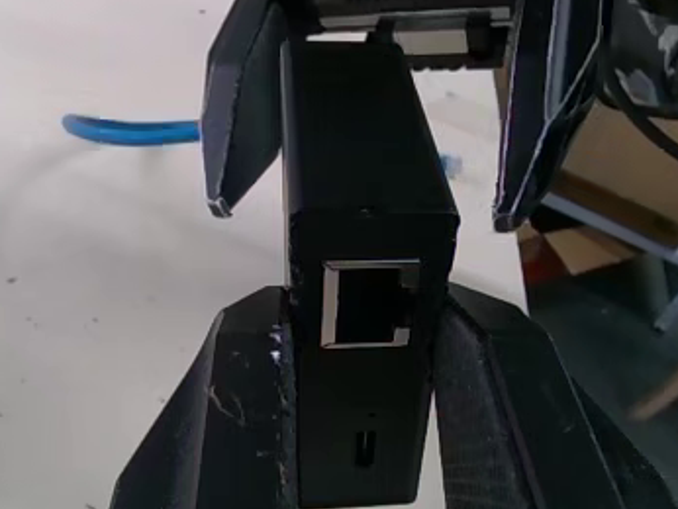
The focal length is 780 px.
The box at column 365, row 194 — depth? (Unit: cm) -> 9.0 centimetres
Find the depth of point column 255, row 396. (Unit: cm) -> 7.0 centimetres
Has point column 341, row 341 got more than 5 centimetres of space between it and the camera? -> Yes
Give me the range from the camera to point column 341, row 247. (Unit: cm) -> 8.8 centimetres
